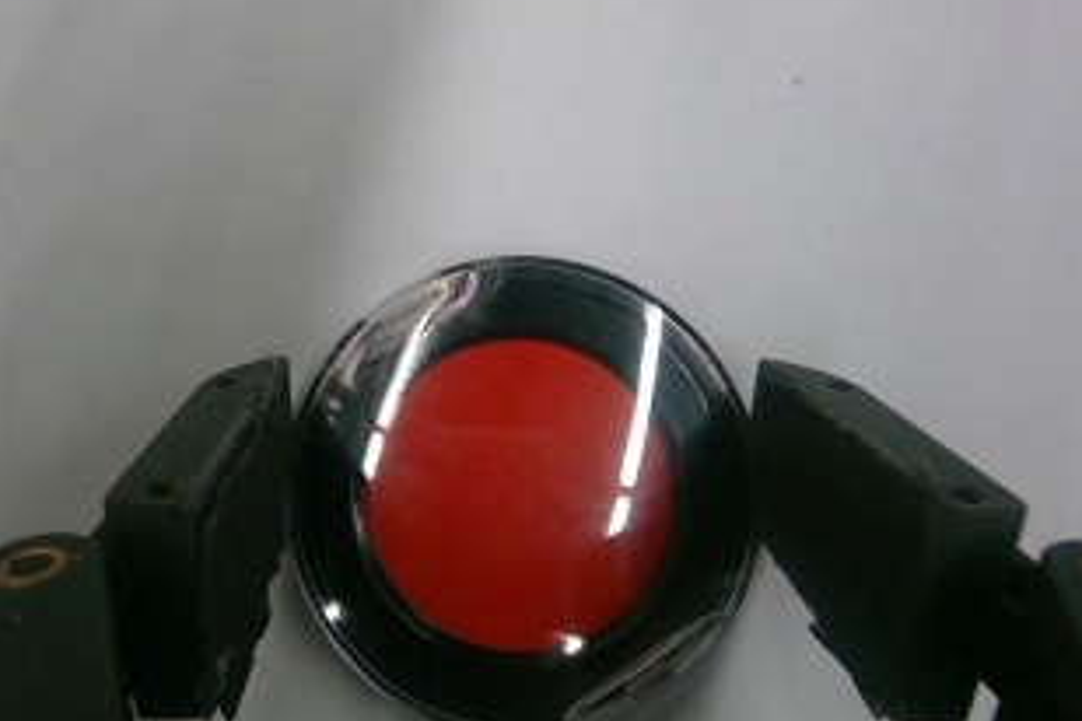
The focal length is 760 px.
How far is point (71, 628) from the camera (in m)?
0.056
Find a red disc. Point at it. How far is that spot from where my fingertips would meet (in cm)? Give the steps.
Where the fingertips would meet: at (520, 414), depth ≈ 11.4 cm
Red disc: at (519, 470), depth ≈ 8.9 cm
Forward = object depth − fingertip depth = 8.9 − 11.4 = -2.5 cm
Right of the fingertips ≈ -0.2 cm
Down from the fingertips ≈ 0.5 cm
Straight-line distance = √(forward² + right² + down²) = √((-2.5)² + (-0.2)² + 0.5²) = 2.6 cm
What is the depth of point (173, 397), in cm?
11.2
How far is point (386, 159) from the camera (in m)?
0.119
